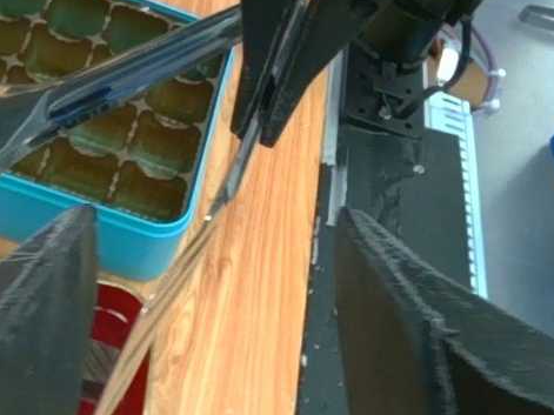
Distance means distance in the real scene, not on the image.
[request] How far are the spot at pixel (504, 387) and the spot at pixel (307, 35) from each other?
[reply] 0.165 m.
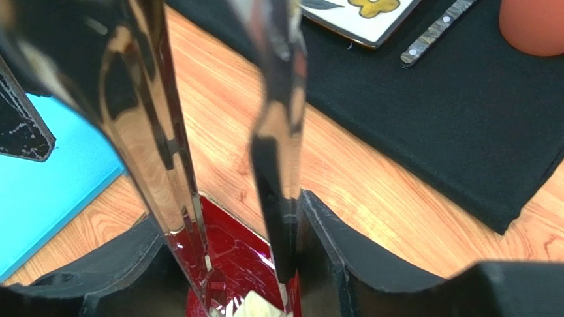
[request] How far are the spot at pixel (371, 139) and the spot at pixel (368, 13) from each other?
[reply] 0.116 m.
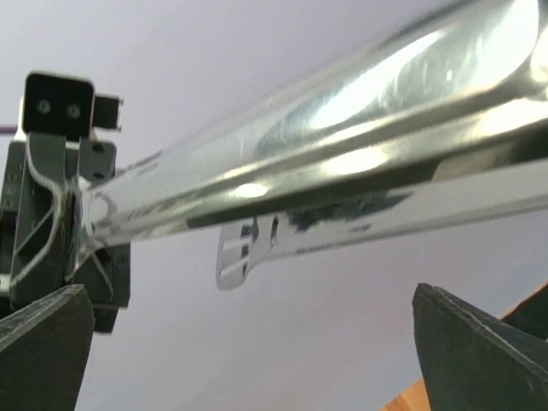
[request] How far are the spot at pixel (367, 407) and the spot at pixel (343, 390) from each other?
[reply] 0.041 m.
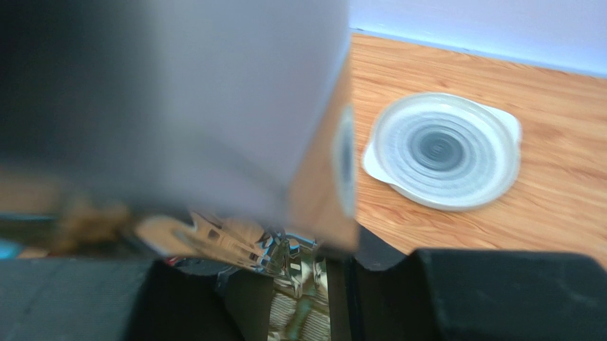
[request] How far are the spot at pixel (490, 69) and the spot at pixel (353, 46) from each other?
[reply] 0.233 m.
